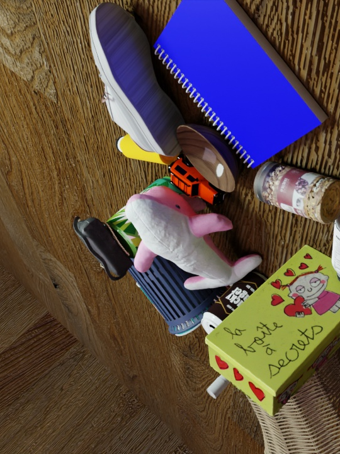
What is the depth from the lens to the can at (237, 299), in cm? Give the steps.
Edge pixels: (202, 326), (259, 273)
Actual size across the line of sight ≈ 13.7 cm
Size in pixels = sqrt((259 - 202)^2 + (326 - 273)^2) = 78 px
Focal length ≈ 580 px
Depth = focal length * actual size / size in pixels = 580 * 13.7 / 78 = 101.9 cm
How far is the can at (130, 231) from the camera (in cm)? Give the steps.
Edge pixels: (118, 240), (179, 189)
Actual size across the line of sight ≈ 13.9 cm
Size in pixels = sqrt((179 - 118)^2 + (240 - 189)^2) = 80 px
Depth = focal length * actual size / size in pixels = 580 * 13.9 / 80 = 100.8 cm
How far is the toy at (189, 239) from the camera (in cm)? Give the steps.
Edge pixels: (125, 212), (261, 261)
Actual size across the line of sight ≈ 24.0 cm
Size in pixels = sqrt((261 - 125)^2 + (261 - 212)^2) = 145 px
Depth = focal length * actual size / size in pixels = 580 * 24.0 / 145 = 96.0 cm
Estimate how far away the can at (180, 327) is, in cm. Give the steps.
Edge pixels: (135, 285), (202, 315)
Actual size across the line of sight ≈ 16.0 cm
Size in pixels = sqrt((202 - 135)^2 + (315 - 285)^2) = 73 px
Depth = focal length * actual size / size in pixels = 580 * 16.0 / 73 = 127.1 cm
